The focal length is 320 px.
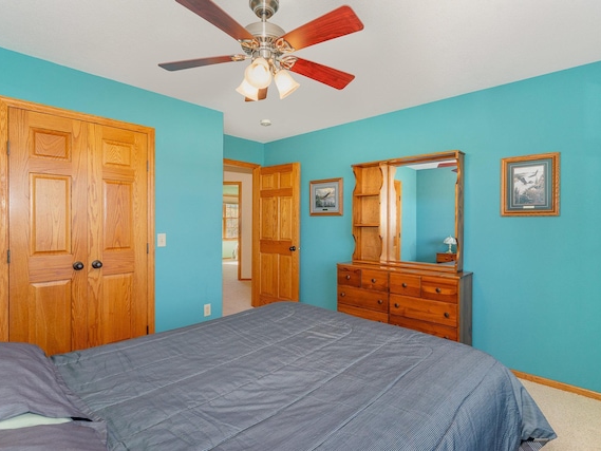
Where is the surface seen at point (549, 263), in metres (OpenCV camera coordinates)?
(2.05, 0.31, 2.64)

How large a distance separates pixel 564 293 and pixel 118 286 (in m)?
3.78

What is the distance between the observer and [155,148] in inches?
123

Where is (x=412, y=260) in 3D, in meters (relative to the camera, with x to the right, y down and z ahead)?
(1.18, 0.37, 3.38)

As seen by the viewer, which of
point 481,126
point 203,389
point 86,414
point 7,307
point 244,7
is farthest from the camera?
point 481,126

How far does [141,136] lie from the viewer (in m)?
3.03

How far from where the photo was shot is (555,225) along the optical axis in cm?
261

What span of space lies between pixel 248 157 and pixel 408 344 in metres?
3.80

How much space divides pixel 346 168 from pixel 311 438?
11.3 feet

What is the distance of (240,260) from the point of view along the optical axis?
7.33 metres

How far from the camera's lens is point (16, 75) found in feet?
7.81

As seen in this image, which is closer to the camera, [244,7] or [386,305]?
[244,7]

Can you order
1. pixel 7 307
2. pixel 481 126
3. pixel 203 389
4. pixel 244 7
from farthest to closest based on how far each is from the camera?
pixel 481 126 > pixel 7 307 > pixel 244 7 > pixel 203 389

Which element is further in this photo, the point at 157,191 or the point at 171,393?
the point at 157,191

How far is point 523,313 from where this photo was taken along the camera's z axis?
276 centimetres

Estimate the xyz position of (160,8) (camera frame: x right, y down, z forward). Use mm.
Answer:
(-831, -1279, 1884)

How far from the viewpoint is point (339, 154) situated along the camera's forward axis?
412cm

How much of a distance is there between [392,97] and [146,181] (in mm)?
2547

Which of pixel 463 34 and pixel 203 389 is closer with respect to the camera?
pixel 203 389

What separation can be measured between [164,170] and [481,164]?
3.06m

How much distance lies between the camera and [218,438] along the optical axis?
0.95 m

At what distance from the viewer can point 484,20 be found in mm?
1950

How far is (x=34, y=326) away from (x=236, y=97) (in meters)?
2.62
